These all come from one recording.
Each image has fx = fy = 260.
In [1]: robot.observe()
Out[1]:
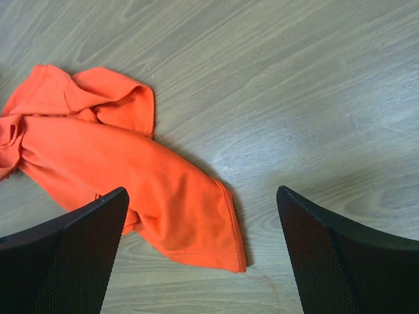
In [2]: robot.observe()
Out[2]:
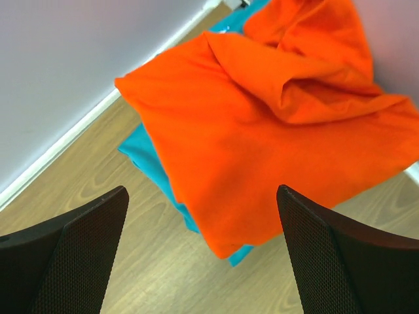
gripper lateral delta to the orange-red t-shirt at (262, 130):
5.4 cm right
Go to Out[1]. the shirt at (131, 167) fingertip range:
14.1 cm
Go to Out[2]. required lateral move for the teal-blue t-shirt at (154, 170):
Left
